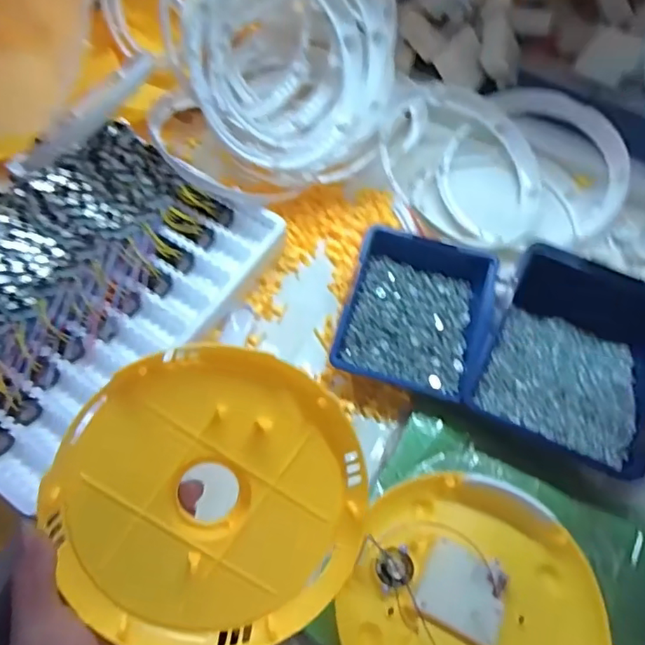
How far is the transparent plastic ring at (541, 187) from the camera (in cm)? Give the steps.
Opposite edges: (436, 176), (631, 176)
Real span ≈ 20.4 cm
Span in the image = 631 - 436 = 195 px
Focal length ≈ 550 px
Depth = focal length · real span / span in the image = 550 · 20.4 / 195 = 57.5 cm
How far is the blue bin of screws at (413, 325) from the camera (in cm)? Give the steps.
Opposite edges: (440, 242), (396, 388)
Real span ≈ 13.7 cm
Span in the image = √((440 - 396)² + (388 - 242)²) = 152 px
Depth = focal length · real span / span in the image = 550 · 13.7 / 152 = 49.6 cm
